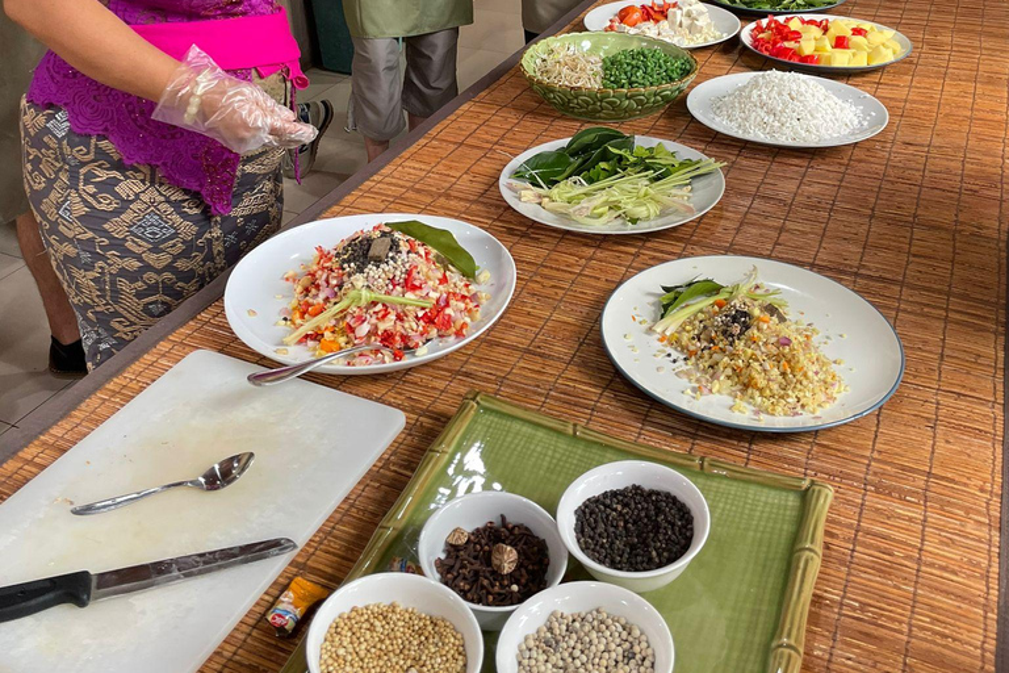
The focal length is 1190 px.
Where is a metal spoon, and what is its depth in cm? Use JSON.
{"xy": [201, 483], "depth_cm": 97.3}
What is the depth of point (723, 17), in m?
1.784
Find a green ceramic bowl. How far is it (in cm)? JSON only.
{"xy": [607, 97], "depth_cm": 145.4}
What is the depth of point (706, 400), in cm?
105.2
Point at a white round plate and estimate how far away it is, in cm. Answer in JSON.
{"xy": [804, 302], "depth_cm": 115.1}
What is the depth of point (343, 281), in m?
1.129
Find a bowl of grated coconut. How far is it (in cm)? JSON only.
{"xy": [787, 109], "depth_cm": 144.0}
